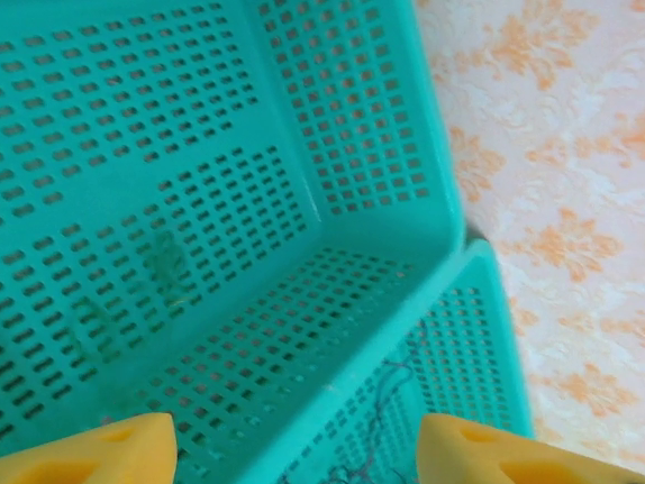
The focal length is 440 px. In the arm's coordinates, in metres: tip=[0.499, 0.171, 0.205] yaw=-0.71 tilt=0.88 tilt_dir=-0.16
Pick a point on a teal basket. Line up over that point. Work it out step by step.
Teal basket: at (474, 338)
Where the gripper would land: (42, 335)
Error right in the picture: about 0.320 m
Error up in the picture: about -0.039 m
Picture right, in the arm's axes = (cos(yaw), sin(yaw)) = (cos(-0.71), sin(-0.71)) = (0.758, -0.652)
Picture up, in the arm's axes = (-sin(yaw), cos(yaw)) = (0.652, 0.758)
Move = error right * picture right + error up * picture up = 0.320 * (0.758, -0.652) + (-0.039) * (0.652, 0.758) = (0.217, -0.238) m
New position = tip + move = (0.499, 0.171) + (0.217, -0.238) = (0.716, -0.067) m
Distance to move = sqrt(0.217^2 + (-0.238)^2) = 0.322 m
Lined up before the move (within 0.02 m)? 0.322 >= 0.02, so no
